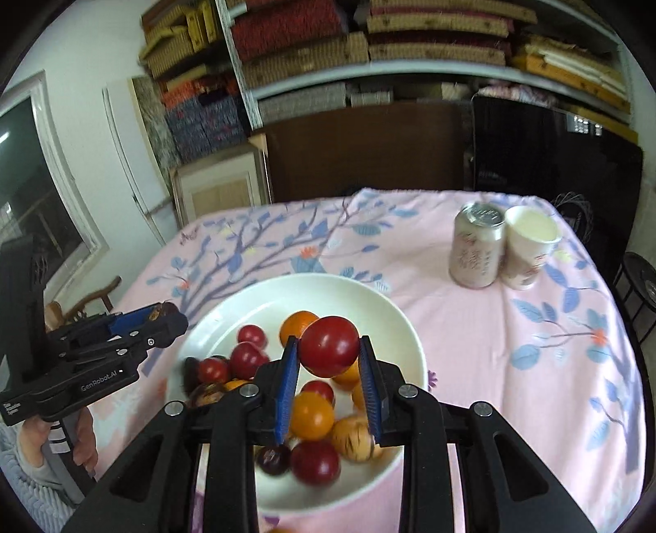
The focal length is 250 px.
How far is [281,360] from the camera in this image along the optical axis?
10.1cm

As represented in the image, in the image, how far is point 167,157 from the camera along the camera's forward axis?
3.762 ft

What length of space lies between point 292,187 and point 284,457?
1.09 meters

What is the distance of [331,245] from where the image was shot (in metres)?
0.39

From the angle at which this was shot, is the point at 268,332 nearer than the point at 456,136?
Yes

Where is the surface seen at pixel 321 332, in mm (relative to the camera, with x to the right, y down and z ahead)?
(-4, 24, 115)

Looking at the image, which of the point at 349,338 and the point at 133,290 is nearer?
the point at 349,338

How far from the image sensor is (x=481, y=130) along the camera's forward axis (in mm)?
651

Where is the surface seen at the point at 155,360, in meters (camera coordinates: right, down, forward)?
(-0.252, 0.116, 0.288)

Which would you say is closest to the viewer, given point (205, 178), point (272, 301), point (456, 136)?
point (272, 301)

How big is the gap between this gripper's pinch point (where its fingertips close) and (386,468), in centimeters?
10.0

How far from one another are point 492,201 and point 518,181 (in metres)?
0.56

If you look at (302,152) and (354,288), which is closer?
(354,288)

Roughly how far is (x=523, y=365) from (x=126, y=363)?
0.32 m

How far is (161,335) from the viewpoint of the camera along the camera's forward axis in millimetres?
148

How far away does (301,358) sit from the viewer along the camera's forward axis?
116mm

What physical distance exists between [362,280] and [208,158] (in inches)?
47.09

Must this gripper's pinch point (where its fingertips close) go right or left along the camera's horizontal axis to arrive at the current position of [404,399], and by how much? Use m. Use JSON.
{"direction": "right", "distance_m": 0.024}

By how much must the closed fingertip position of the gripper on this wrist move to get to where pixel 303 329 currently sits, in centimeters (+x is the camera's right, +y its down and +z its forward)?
(-2.6, 1.0, 10.3)

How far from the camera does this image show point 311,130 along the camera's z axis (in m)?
0.92

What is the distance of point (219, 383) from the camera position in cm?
18.9

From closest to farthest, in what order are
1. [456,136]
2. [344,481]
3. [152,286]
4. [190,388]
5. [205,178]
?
[344,481] → [190,388] → [152,286] → [456,136] → [205,178]

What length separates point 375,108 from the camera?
0.79 m

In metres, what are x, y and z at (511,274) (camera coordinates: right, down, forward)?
(0.220, -0.006, 0.248)

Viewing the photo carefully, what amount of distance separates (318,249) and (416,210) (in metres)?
0.18

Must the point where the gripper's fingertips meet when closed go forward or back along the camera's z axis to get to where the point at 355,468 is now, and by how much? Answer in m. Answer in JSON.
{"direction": "forward", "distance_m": 0.022}

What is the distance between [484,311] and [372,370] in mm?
222
